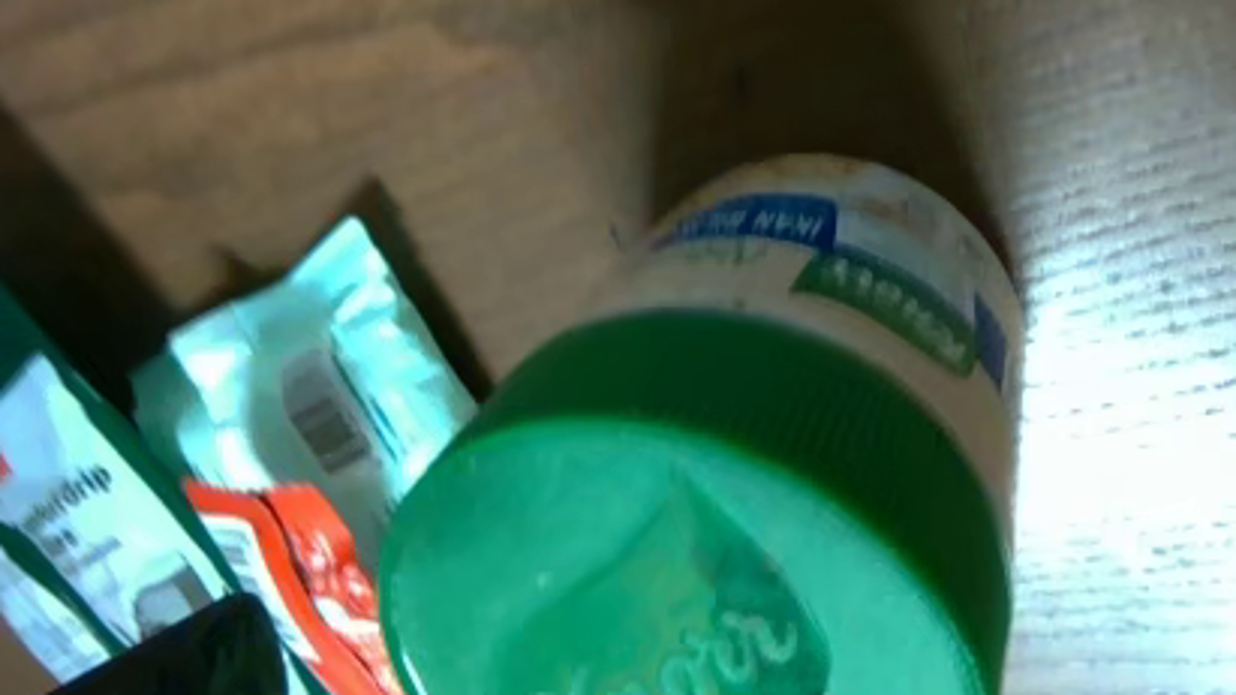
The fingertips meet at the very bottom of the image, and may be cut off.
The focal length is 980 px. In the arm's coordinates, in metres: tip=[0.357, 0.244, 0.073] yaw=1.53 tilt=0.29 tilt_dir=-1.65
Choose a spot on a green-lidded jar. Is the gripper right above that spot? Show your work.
Green-lidded jar: pixel (699, 546)
Going straight down, the gripper lands at: (752, 673)
Gap right in the picture ≈ -0.005 m
Gap up in the picture ≈ 0.015 m
Picture right, in the arm's axes = (cos(yaw), sin(yaw)) = (cos(1.53), sin(1.53)) = (0.041, 0.999)
Picture up, in the arm's axes = (-sin(yaw), cos(yaw)) = (-0.999, 0.041)
Move = gap right · picture right + gap up · picture up = -0.005 · (0.041, 0.999) + 0.015 · (-0.999, 0.041) = (-0.015, -0.004) m
Goal = tip + move = (0.357, 0.244) + (-0.015, -0.004) = (0.342, 0.240) m
Length of the move = √((-0.015)² + (-0.004)²) = 0.016 m
Lined up (within 0.02 m)? 0.016 < 0.02, so yes
